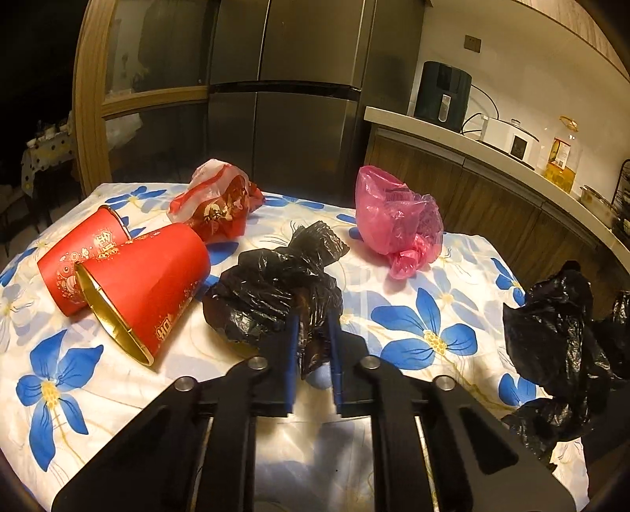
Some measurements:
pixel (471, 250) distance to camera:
33.5 cm.
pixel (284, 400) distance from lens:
6.3 cm.
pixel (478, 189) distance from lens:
59.1 cm.
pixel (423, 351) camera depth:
15.8 cm.
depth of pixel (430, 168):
65.7 cm.
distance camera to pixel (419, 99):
80.4 cm.
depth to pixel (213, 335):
14.7 cm.
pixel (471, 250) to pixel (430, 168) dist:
43.0 cm.
